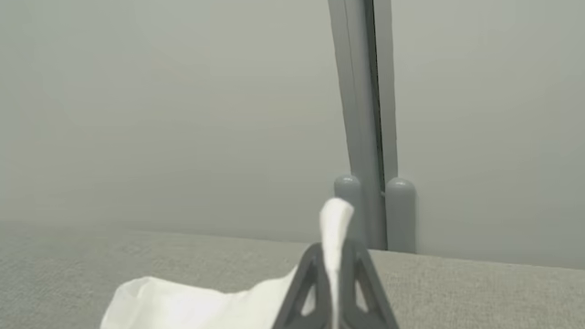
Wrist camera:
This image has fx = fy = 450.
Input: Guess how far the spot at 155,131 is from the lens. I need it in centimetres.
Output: 68.7
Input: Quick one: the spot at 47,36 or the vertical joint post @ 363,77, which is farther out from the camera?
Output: spot at 47,36
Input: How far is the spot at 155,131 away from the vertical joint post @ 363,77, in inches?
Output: 12.9
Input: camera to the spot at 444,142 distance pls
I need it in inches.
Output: 20.9
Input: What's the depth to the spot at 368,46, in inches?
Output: 20.7
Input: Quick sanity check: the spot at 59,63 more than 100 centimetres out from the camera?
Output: No.
